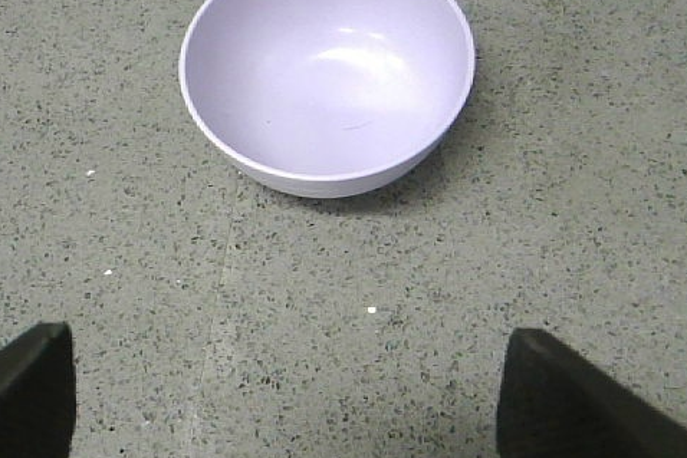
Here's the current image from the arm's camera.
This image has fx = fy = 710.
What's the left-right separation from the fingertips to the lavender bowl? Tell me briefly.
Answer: Maybe 2.1 cm right.
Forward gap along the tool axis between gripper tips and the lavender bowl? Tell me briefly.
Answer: Roughly 27.0 cm.
